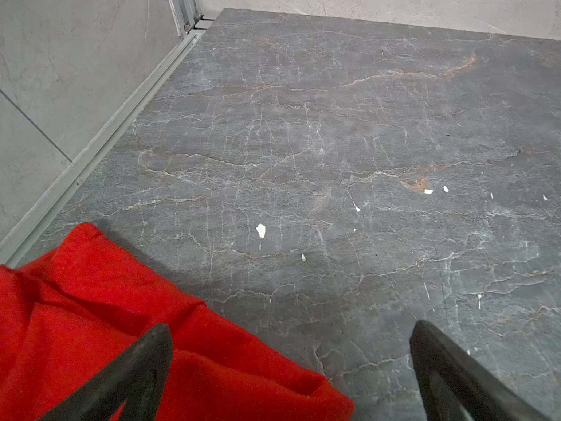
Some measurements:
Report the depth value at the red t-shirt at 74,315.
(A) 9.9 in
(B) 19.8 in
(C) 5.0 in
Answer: (C) 5.0 in
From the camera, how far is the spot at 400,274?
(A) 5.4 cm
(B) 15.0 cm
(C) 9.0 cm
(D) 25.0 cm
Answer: (B) 15.0 cm
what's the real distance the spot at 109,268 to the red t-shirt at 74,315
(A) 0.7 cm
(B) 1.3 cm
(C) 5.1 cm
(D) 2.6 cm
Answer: (D) 2.6 cm
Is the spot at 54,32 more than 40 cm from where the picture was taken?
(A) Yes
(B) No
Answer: (B) No
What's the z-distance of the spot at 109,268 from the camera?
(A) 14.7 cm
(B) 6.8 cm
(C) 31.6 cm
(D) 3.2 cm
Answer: (A) 14.7 cm
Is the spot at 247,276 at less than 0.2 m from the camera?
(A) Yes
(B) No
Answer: (A) Yes
